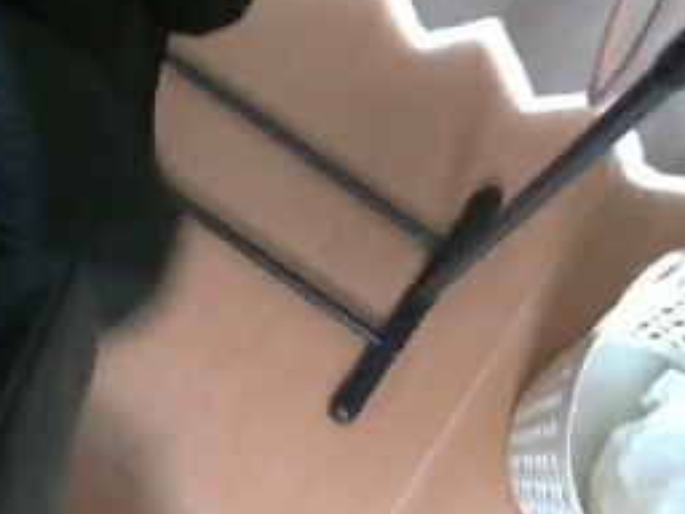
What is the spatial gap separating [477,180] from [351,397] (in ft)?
1.248

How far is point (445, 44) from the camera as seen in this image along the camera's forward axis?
53.42 inches

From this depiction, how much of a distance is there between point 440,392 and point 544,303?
0.679 ft

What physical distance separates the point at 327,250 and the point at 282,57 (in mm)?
298

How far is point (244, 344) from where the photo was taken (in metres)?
1.212

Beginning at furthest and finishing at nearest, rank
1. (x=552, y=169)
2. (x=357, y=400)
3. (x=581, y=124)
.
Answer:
(x=581, y=124) > (x=357, y=400) > (x=552, y=169)

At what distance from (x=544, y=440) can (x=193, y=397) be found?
47.4cm

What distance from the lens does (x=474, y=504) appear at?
47.17 inches

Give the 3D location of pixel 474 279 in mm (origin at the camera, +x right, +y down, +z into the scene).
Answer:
(195, 34, 1276)

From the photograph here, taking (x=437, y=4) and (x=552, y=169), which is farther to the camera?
(x=437, y=4)

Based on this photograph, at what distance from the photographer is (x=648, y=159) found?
4.279 feet

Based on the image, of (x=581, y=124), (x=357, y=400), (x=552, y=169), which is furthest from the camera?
(x=581, y=124)

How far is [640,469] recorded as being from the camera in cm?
114.7

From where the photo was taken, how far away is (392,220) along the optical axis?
1268mm

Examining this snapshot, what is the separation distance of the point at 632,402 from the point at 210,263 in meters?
0.628

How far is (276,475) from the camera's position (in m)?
1.175

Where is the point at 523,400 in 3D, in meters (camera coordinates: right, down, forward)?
(0.256, 0.202, 1.212)

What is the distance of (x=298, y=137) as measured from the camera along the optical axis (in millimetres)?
1278

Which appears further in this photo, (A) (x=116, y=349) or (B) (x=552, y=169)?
(A) (x=116, y=349)

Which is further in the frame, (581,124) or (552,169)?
(581,124)

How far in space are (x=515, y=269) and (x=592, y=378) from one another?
196 millimetres

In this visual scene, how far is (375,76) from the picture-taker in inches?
52.36

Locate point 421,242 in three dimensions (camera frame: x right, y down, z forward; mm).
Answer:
(115, -20, 1264)
